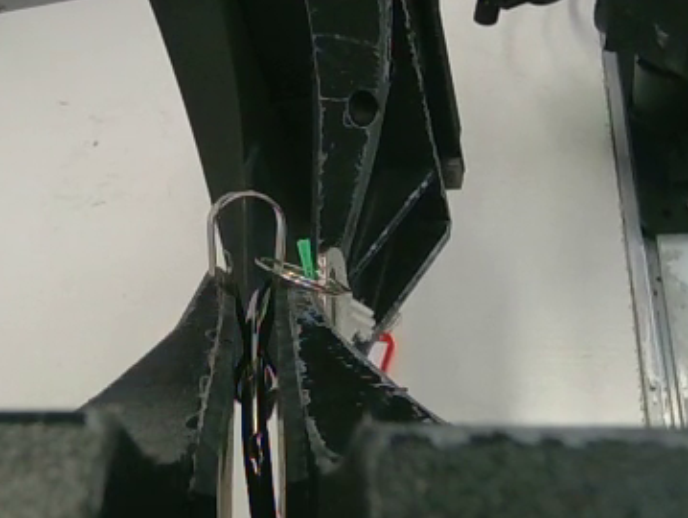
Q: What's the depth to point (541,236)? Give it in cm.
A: 52.1
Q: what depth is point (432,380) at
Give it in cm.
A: 48.8
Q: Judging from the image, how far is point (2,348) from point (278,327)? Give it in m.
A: 0.545
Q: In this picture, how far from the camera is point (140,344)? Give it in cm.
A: 55.5
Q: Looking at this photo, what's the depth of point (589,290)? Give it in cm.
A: 49.4
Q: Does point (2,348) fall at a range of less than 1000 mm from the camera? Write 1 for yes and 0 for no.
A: 1
